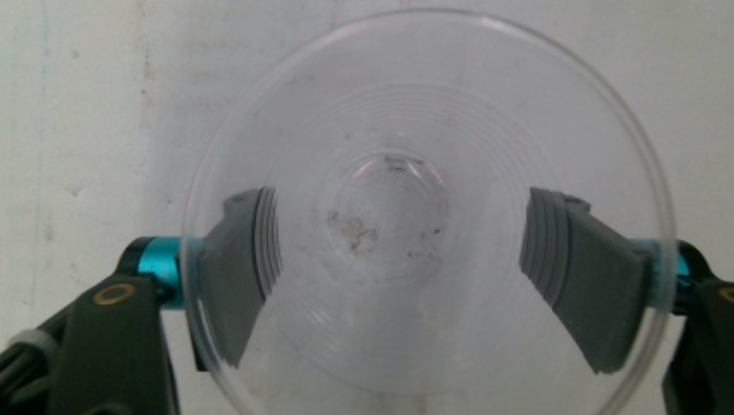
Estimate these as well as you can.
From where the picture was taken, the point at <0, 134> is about 14.4 cm away.
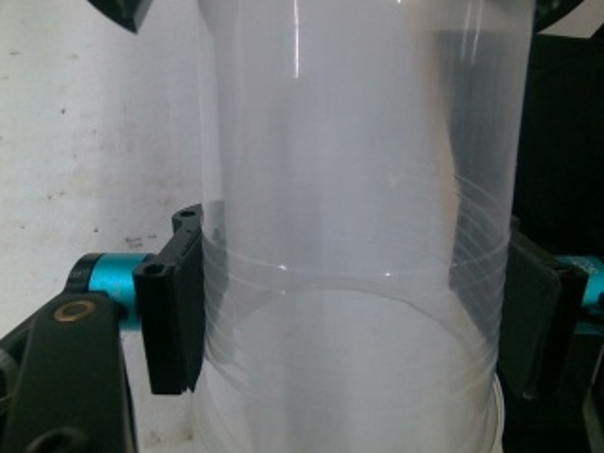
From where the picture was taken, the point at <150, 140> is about 22.3 cm away.
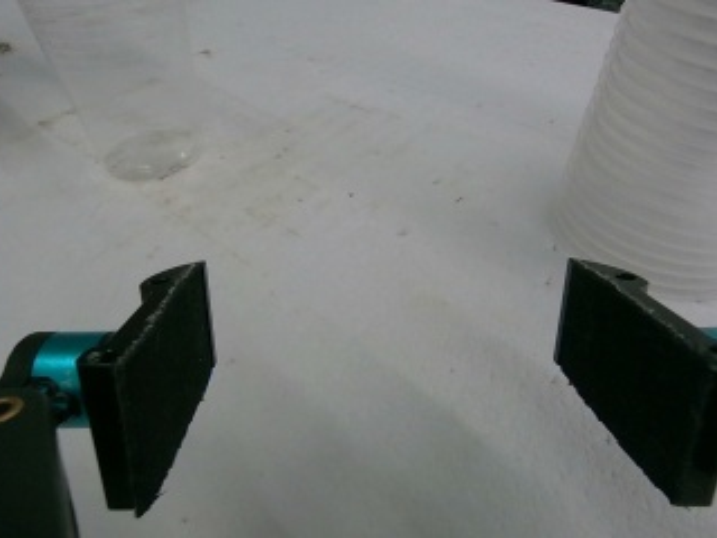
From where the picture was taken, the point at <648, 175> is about 14.9 cm away.
